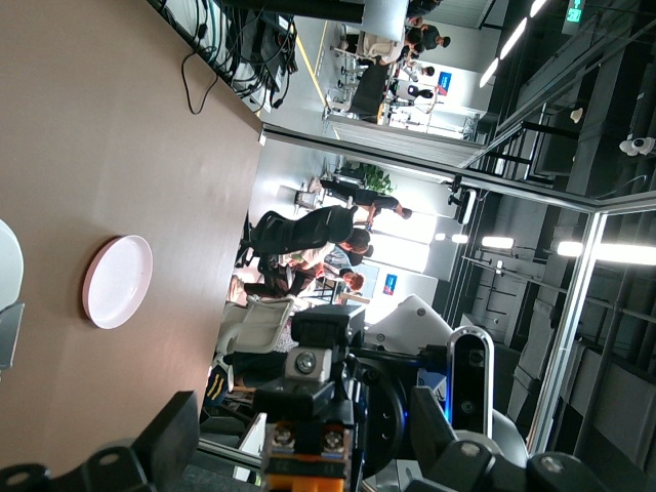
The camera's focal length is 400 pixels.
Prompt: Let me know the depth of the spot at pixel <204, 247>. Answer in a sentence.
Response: Measured from the camera, the spot at pixel <204, 247> is 114.5 centimeters away.

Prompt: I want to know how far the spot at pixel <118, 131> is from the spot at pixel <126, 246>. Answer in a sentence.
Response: A straight line from the spot at pixel <118, 131> to the spot at pixel <126, 246> would be 21.6 centimeters long.

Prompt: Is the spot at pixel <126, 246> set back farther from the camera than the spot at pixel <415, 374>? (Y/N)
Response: Y

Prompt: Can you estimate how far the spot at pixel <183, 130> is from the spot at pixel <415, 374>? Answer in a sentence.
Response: Measured in 3D, the distance from the spot at pixel <415, 374> to the spot at pixel <183, 130> is 82.0 centimeters.

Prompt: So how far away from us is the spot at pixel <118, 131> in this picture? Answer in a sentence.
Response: From the viewpoint of this photo, the spot at pixel <118, 131> is 67.1 centimeters away.

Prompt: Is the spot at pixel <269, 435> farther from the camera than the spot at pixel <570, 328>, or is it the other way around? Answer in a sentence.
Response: Of the spot at pixel <269, 435> and the spot at pixel <570, 328>, the one sitting further away is the spot at pixel <570, 328>.

